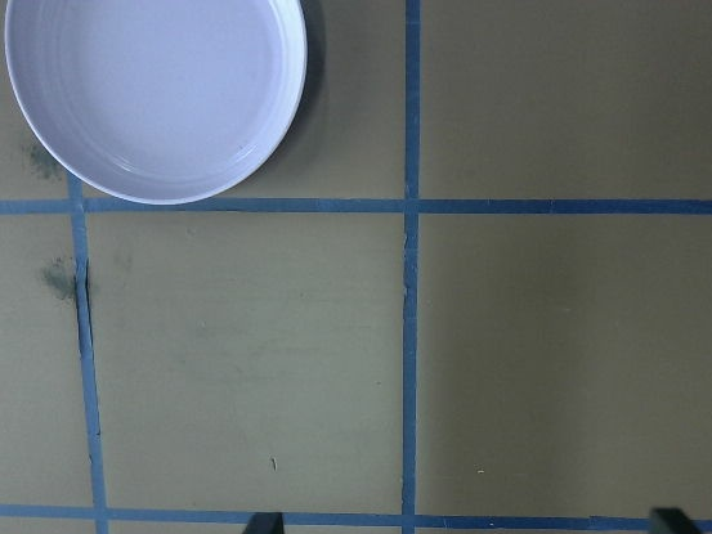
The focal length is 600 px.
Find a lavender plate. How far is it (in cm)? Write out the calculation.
Position in the image: (156, 90)
Opposite edges: (18, 102), (299, 102)
Span in the image = 299 − 18 = 281 px
Real span ≈ 18.4 cm
Distance = focal length × real span / span in the image = 600 × 18.4 / 281 = 39.3 cm
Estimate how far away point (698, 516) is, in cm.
44.7
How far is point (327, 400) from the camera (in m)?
0.44
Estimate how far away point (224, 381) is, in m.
0.44
